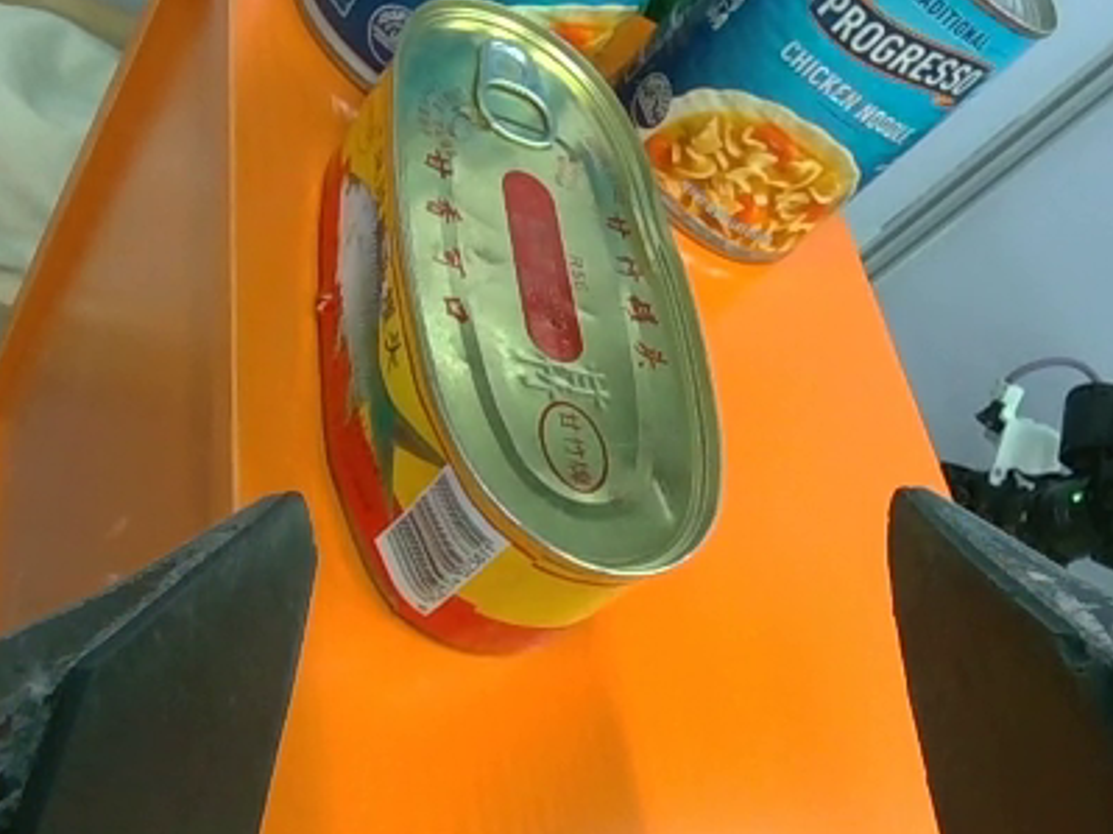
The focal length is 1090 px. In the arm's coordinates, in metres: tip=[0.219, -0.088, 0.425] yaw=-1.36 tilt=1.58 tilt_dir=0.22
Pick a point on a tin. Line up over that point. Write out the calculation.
Tin: at (517, 380)
Spot straight below the gripper: (367, 689)
Error right in the picture ≈ 0.004 m
Error up in the picture ≈ 0.047 m
Picture right, in the arm's axes = (cos(yaw), sin(yaw)) = (cos(-1.36), sin(-1.36)) = (0.209, -0.978)
Picture up, in the arm's axes = (-sin(yaw), cos(yaw)) = (0.978, 0.209)
Move = error right × picture right + error up × picture up = 0.004 × (0.209, -0.978) + 0.047 × (0.978, 0.209) = (0.047, 0.006) m
Goal = tip + move = (0.219, -0.088) + (0.047, 0.006) = (0.266, -0.082) m
Distance to move = √(0.047² + 0.006²) = 0.047 m
Already lined up (within 0.02 m)? 0.047 ≥ 0.02, so no
